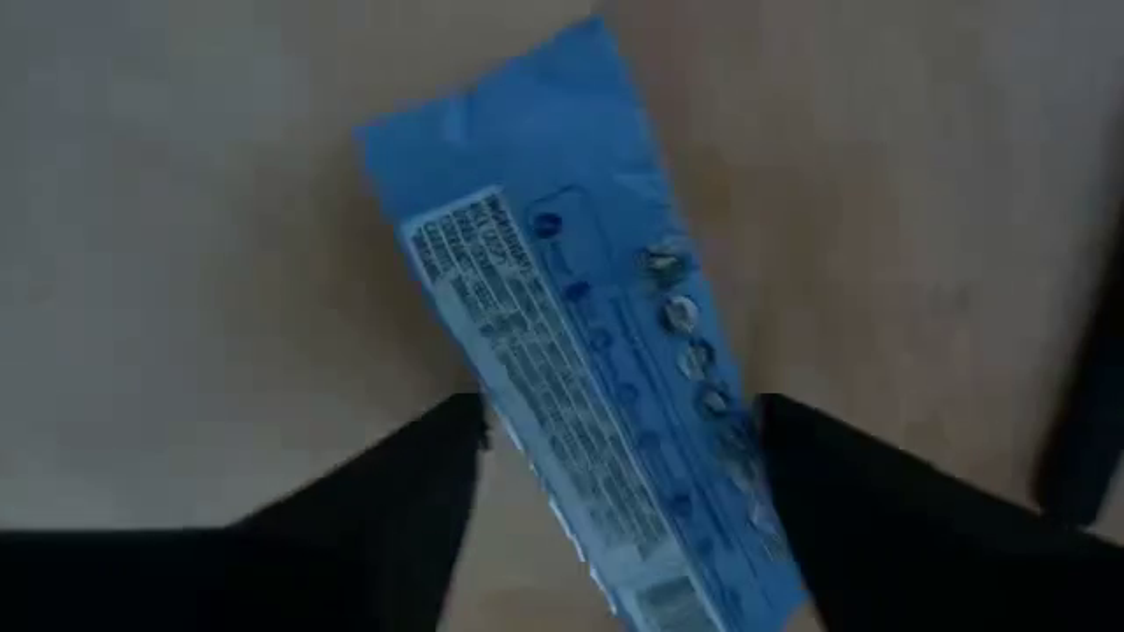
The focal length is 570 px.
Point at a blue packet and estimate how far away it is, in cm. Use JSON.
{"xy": [517, 172], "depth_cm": 10.2}
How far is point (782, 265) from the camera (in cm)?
10.4
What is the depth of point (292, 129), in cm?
9.2
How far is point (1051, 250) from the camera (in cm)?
10.5
